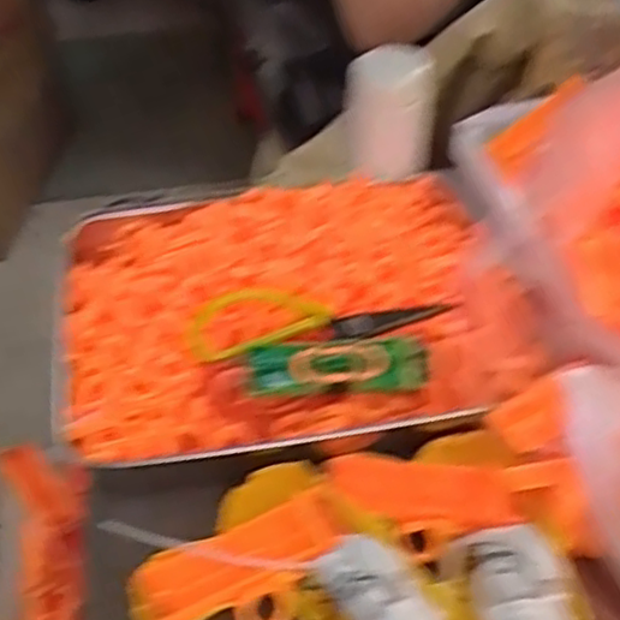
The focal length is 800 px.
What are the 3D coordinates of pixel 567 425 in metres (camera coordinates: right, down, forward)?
(0.140, 0.063, 0.439)

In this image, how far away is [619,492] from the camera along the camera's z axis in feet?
1.396

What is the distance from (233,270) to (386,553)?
0.712 feet

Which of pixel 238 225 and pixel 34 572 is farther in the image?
pixel 34 572

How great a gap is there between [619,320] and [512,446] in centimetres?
10.0

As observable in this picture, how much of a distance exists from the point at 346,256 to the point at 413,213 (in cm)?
8.6

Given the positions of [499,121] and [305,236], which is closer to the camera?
[305,236]

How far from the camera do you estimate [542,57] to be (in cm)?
87.0

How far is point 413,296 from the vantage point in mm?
542

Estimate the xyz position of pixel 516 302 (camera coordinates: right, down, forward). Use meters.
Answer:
(0.130, -0.005, 0.510)

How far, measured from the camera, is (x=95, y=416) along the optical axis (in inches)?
18.63

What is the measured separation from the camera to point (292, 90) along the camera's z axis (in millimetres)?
1164

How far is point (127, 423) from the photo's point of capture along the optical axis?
0.472 meters

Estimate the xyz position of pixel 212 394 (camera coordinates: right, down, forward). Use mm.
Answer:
(-61, 53, 491)

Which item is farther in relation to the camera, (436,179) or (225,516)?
(436,179)

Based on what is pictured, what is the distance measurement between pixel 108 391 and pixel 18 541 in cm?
29.0

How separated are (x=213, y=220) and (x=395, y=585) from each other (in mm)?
294

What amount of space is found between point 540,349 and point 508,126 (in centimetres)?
20.8

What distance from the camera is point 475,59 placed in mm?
903

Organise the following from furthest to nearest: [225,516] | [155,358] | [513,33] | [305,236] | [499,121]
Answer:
1. [513,33]
2. [499,121]
3. [305,236]
4. [155,358]
5. [225,516]

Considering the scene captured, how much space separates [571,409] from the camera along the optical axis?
439 millimetres

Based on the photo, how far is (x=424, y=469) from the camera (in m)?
0.465

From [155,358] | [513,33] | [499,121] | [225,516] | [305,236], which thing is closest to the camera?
[225,516]
